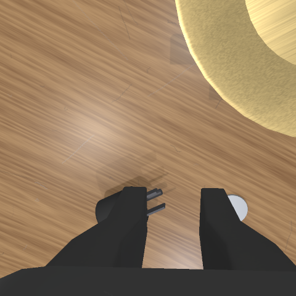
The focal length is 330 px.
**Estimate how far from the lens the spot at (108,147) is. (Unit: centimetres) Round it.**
24 centimetres

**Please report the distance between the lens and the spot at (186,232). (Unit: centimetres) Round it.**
26 centimetres

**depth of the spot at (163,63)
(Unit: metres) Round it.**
0.22 metres

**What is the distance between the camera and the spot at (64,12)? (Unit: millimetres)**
219 millimetres

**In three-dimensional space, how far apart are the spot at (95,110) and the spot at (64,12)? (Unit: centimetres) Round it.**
7 centimetres

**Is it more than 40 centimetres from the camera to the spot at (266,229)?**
No

